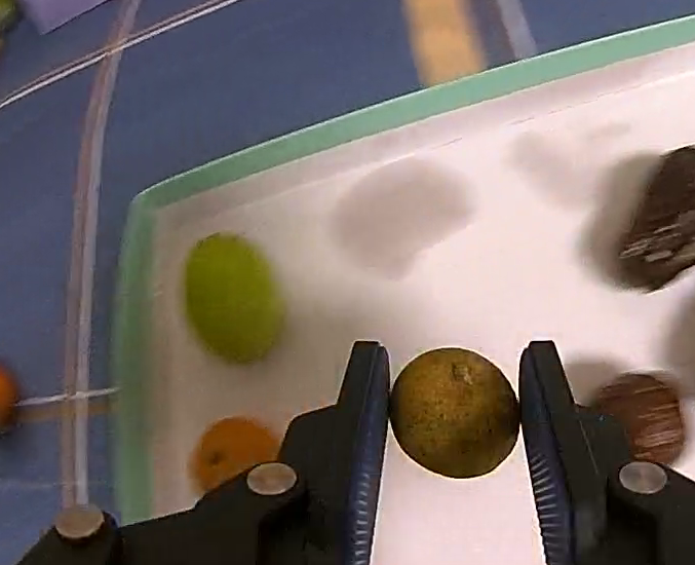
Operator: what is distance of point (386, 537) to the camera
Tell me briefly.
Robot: 20.8 centimetres, roughly.
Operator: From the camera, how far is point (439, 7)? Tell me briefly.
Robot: Looks like 27.8 centimetres.
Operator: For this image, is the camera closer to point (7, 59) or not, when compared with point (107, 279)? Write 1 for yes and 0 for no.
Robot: 0
